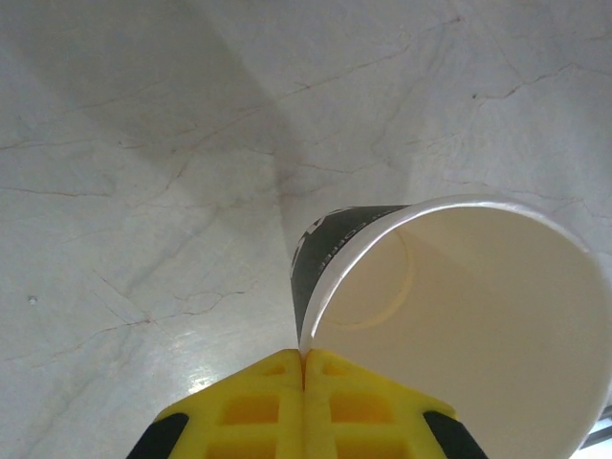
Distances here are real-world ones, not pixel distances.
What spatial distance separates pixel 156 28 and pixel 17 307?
0.15 metres

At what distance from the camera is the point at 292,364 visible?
8.1cm

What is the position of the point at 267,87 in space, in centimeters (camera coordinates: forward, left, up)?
(19.2, 1.7, 7.4)

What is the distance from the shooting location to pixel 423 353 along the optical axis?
0.497 ft

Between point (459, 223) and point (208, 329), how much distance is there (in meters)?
0.14

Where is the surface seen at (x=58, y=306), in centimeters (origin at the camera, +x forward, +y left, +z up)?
(18.5, 12.0, -3.8)

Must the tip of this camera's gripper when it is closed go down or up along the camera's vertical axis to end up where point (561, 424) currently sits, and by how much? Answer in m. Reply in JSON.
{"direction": "down", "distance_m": 0.020}

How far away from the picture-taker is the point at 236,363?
8.24 inches

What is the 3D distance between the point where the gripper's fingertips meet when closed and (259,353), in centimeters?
12.6

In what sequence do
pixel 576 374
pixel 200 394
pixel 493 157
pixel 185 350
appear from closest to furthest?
pixel 200 394, pixel 576 374, pixel 185 350, pixel 493 157

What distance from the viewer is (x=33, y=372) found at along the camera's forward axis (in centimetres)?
18.6

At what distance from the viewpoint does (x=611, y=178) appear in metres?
0.25

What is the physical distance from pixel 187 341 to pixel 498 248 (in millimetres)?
158

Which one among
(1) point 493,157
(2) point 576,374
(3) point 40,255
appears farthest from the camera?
(1) point 493,157

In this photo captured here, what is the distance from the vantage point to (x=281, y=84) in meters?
0.19

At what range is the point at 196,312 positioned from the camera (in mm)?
200

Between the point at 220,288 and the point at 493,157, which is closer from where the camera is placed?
the point at 220,288

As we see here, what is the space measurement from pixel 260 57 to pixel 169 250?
0.356 ft

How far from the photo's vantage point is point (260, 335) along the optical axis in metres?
0.21

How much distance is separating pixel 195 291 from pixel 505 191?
0.20 m

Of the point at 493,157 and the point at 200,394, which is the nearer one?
the point at 200,394

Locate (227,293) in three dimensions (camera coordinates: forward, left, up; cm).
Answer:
(20.3, 4.0, -3.4)

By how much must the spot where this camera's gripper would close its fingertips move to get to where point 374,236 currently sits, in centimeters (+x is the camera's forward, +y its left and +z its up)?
(0.0, -1.7, 3.4)

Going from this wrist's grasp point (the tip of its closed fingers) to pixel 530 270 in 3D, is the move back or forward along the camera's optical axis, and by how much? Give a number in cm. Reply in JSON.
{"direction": "forward", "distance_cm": 2.1}

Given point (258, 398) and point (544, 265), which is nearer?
point (258, 398)

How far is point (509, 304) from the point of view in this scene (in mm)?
125

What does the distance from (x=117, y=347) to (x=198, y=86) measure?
14.0 cm
